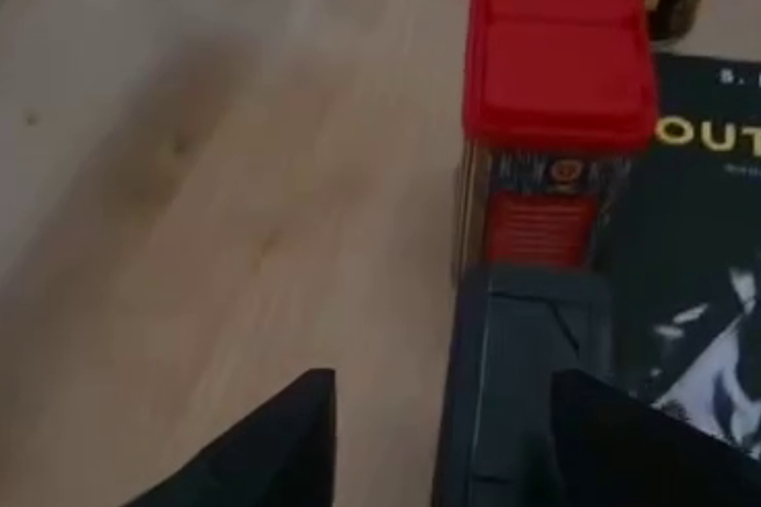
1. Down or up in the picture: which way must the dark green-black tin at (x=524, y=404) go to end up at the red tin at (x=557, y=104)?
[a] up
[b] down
a
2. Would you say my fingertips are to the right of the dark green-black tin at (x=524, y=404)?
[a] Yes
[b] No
b
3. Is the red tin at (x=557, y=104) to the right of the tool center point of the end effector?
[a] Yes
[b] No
a
